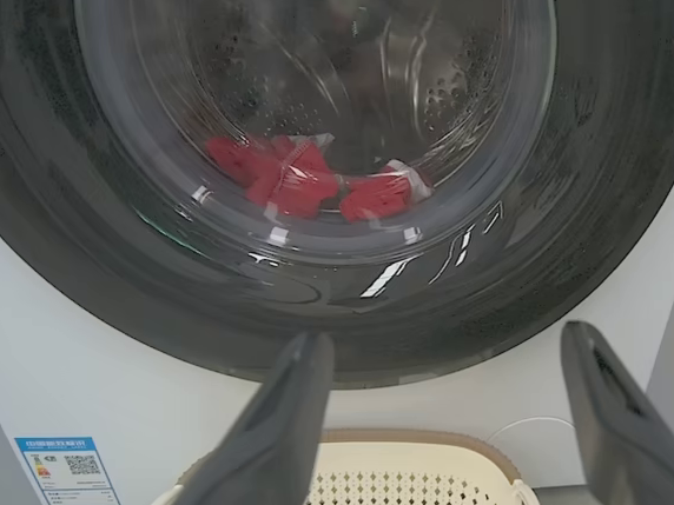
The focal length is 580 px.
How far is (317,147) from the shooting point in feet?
1.534

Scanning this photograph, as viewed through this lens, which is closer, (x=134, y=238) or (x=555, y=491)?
(x=134, y=238)

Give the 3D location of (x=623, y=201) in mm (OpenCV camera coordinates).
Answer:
(185, -32, 341)

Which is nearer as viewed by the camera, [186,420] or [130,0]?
[130,0]

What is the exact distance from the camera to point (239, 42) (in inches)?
16.69

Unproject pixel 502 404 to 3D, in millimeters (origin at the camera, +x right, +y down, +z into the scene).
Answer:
(147, 138, 496)

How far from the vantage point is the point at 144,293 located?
1.368 feet

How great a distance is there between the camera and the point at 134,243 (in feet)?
1.341

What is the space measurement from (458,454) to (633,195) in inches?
10.57

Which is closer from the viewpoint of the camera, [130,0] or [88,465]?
[130,0]

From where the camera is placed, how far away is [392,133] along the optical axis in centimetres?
44.3

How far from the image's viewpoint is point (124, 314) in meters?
0.425

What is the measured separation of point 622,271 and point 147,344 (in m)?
0.359

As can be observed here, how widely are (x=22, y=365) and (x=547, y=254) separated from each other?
0.405 m

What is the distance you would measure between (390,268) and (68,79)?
0.767ft

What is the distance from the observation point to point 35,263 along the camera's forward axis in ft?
1.352

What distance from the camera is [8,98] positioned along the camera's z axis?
1.215ft

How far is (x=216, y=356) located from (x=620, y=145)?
31.4 cm

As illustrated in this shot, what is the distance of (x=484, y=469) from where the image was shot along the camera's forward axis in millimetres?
467

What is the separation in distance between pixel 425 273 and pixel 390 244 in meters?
0.044

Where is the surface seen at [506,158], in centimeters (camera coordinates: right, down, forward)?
(11.9, -6.6, 38.9)
